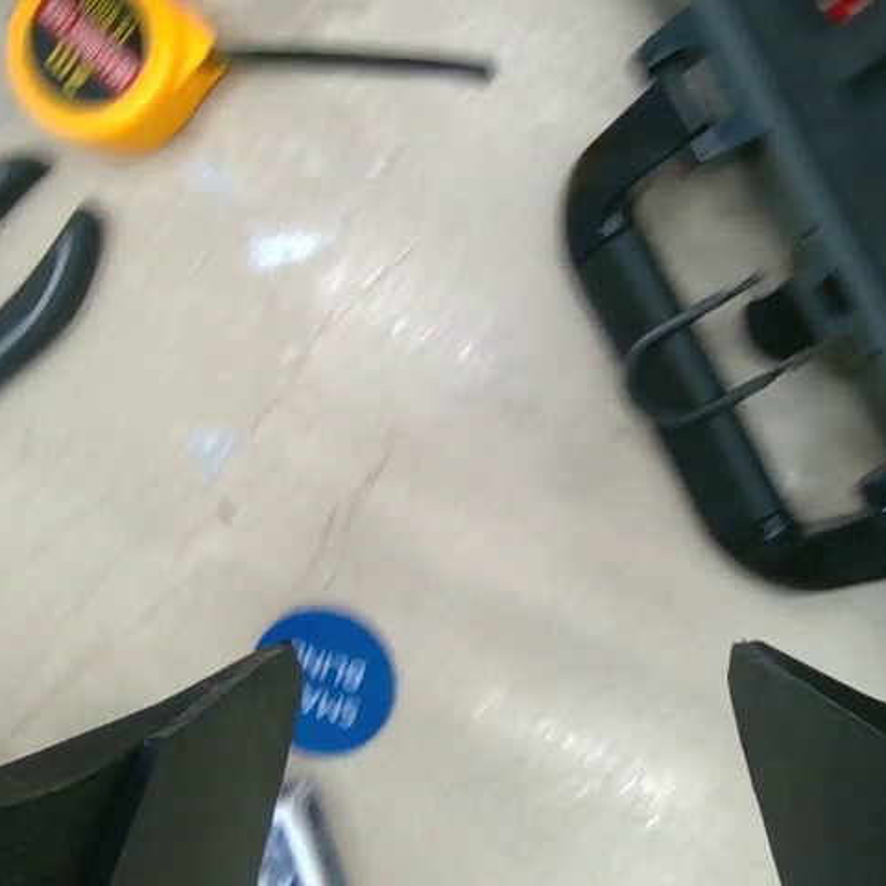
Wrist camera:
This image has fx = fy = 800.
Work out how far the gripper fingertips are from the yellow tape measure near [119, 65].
21.7 cm
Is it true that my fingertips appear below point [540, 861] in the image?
no
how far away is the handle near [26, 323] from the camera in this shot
25.9 cm
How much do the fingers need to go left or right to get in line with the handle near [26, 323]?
15.9 cm to the left
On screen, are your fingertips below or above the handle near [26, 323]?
below
